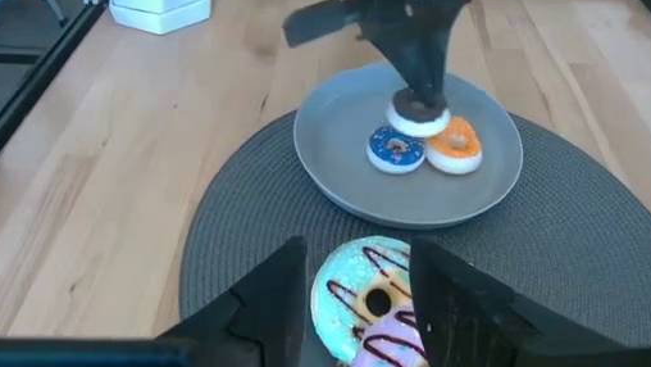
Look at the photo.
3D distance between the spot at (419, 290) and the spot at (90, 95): 43.1 cm
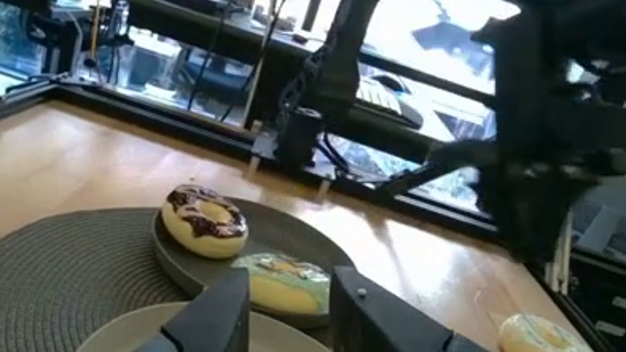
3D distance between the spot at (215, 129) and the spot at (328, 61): 23.3 cm
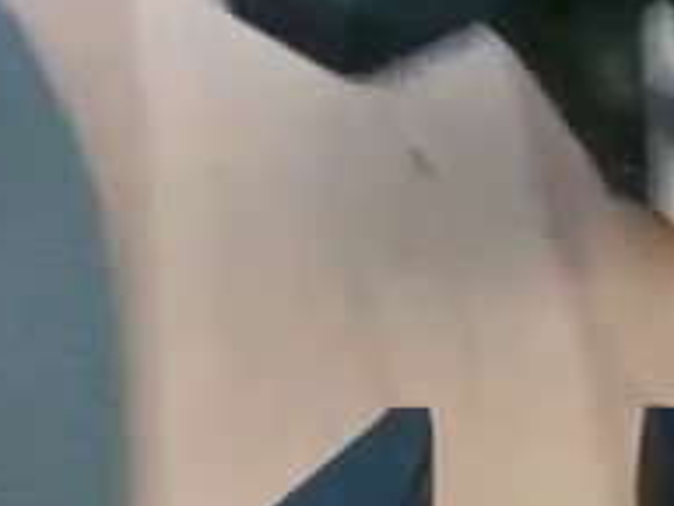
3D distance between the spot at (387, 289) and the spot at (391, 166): 3.4 cm
